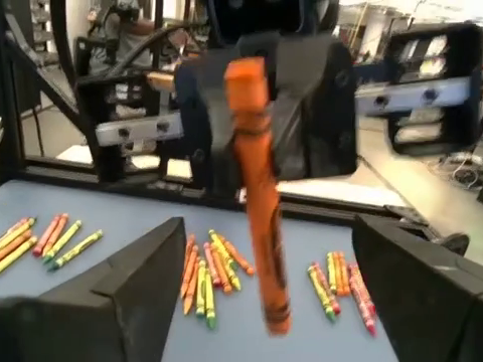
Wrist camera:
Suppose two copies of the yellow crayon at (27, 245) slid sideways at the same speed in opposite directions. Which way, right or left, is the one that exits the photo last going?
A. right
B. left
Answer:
A. right
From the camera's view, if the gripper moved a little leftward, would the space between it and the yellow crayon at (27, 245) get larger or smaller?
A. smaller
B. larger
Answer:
A. smaller
